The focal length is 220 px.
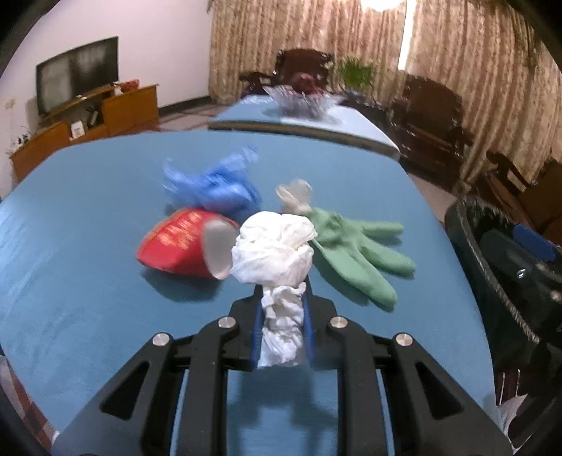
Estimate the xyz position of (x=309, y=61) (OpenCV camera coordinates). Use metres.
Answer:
(0.340, -2.075, 2.045)

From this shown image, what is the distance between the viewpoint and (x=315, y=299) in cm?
9.1

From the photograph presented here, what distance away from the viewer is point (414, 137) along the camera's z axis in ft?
4.963

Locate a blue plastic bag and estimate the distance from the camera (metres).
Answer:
(214,186), 0.222 metres

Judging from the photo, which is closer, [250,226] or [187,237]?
[250,226]

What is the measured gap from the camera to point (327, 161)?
383 millimetres

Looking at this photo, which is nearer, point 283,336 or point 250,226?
point 283,336

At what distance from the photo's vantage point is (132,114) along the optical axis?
1.903 m

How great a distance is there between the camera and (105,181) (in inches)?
11.51

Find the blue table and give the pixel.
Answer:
(88,281)

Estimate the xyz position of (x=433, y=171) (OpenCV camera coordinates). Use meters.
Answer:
(1.374, -0.536, 1.565)

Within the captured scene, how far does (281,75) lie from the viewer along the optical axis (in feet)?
7.451

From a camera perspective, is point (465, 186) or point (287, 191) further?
point (465, 186)

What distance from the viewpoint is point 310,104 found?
0.576 meters

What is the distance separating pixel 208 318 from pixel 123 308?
0.083m

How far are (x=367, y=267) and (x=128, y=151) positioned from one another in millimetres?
535

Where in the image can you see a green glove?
[355,253]

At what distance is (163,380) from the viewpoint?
4.5cm

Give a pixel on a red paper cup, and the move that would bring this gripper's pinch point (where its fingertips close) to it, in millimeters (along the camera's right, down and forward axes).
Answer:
[176,242], offset (-89, -25, 36)

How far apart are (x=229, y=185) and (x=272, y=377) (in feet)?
0.605

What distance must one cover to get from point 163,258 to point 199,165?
0.759 feet

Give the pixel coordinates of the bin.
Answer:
(499, 267)

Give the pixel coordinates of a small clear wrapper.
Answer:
[295, 193]
